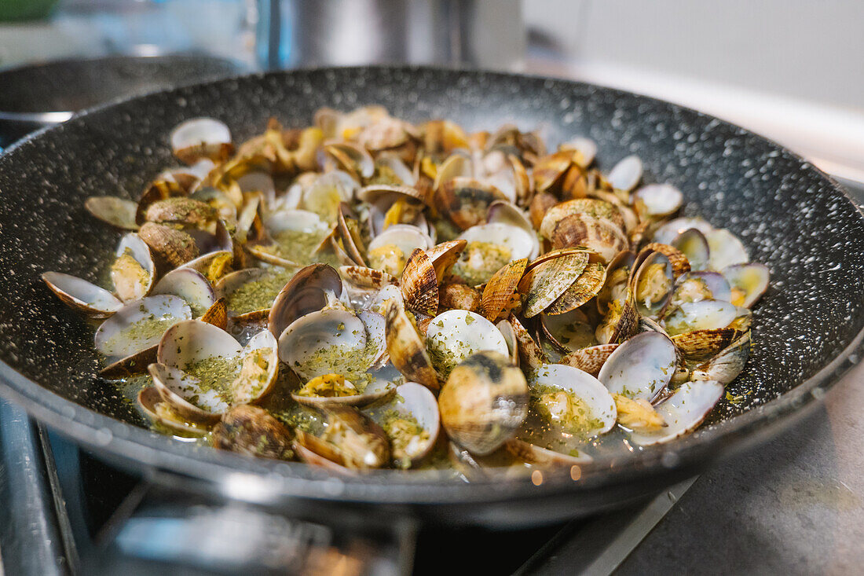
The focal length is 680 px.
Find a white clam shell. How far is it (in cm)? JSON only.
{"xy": [127, 320], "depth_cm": 24.4}
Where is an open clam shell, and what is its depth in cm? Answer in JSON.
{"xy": [483, 402], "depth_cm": 18.9}
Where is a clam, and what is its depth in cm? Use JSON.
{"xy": [213, 370], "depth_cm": 22.9}
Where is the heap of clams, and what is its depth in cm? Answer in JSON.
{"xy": [415, 299], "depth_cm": 23.8}
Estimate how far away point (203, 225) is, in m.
0.289
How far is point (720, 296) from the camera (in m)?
0.267
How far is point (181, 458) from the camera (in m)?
0.151
